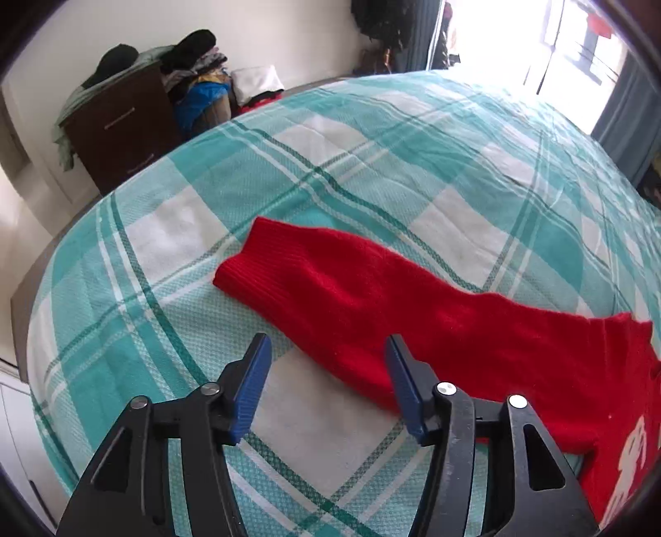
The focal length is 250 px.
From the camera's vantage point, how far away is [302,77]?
4.632 ft

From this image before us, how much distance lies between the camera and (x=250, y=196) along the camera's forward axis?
0.594 ft

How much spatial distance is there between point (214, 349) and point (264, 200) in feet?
0.36

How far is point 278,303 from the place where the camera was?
13.5cm

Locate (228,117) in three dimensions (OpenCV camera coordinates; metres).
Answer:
(-0.499, -0.785, 1.042)

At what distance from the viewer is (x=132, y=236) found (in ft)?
0.51

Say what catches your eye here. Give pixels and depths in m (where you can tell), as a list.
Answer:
- bed (372, 174): 0.197 m
- dark dresser (120, 128)

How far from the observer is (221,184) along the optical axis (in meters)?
0.19

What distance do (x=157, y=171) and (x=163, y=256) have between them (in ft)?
0.37

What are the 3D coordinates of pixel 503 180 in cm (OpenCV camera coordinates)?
(18.1, -9.5, 20.4)

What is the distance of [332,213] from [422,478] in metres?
0.17

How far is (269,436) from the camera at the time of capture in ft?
0.33

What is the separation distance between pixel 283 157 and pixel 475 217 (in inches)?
6.68

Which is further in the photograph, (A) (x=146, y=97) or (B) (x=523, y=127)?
(A) (x=146, y=97)

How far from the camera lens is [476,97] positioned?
35.9cm

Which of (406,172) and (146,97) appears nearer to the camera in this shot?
(406,172)

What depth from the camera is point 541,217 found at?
182 millimetres

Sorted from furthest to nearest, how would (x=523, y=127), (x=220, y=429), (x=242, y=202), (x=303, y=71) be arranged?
(x=303, y=71)
(x=523, y=127)
(x=242, y=202)
(x=220, y=429)
